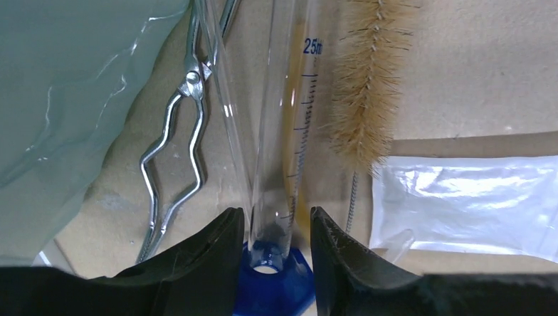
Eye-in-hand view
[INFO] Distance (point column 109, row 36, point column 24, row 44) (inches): 2
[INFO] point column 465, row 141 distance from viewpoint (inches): 5
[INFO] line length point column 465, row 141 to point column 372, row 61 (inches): 2
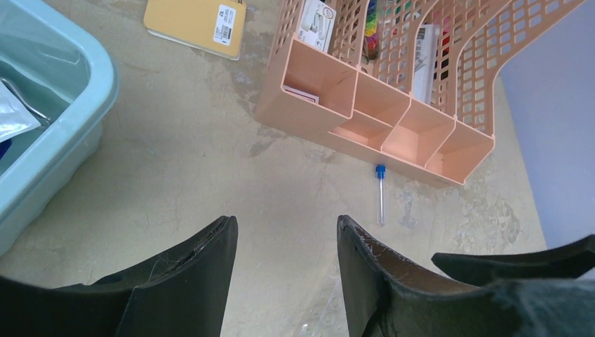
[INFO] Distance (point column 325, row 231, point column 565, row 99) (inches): 21
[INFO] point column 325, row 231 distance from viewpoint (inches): 15
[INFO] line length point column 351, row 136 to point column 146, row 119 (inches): 10
